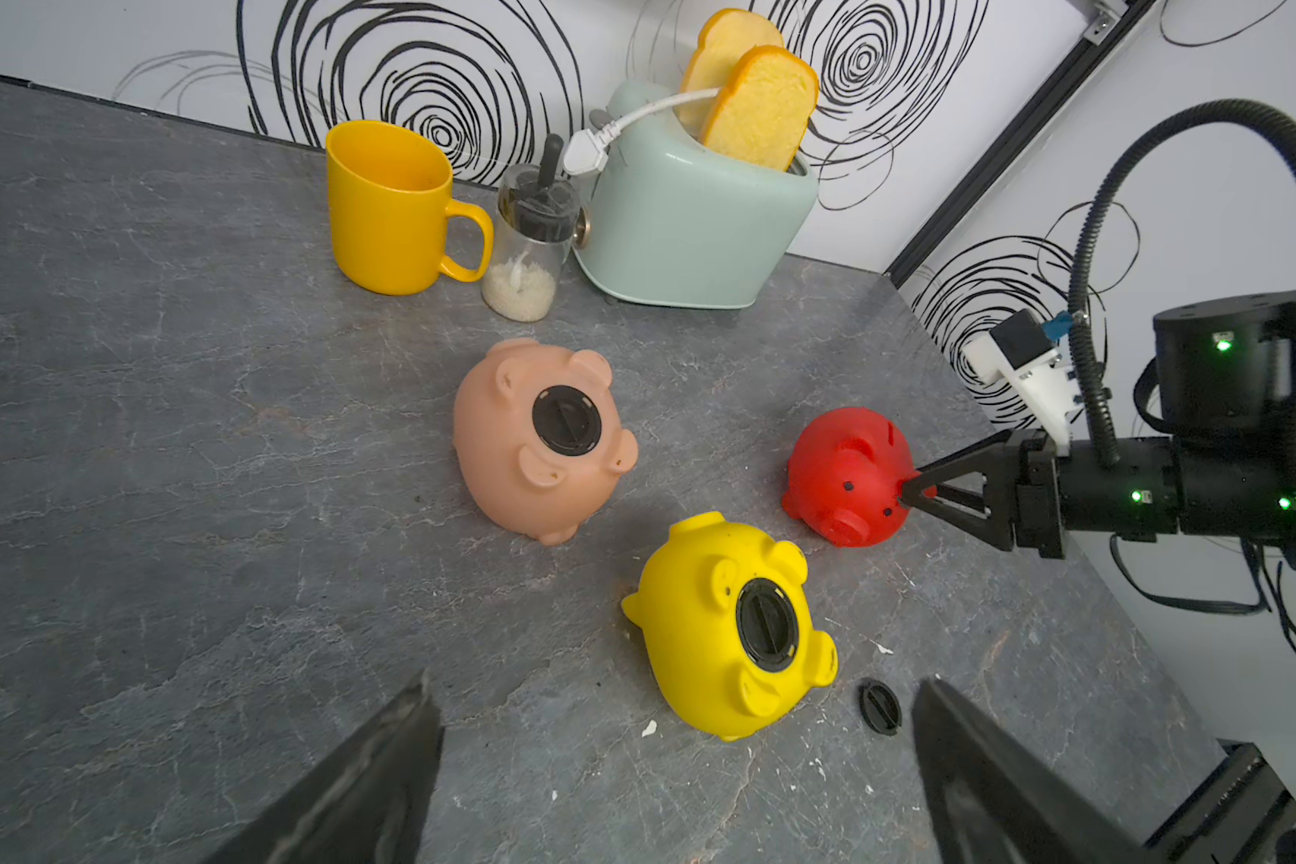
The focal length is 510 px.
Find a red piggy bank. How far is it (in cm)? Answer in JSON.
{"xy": [853, 469], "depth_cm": 40.5}
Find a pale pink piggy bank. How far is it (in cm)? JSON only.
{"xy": [544, 444], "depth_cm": 29.1}
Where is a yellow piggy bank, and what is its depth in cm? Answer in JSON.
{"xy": [741, 656], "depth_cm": 26.6}
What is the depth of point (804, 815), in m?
0.326
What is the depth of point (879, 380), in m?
0.678
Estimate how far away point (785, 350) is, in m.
0.626
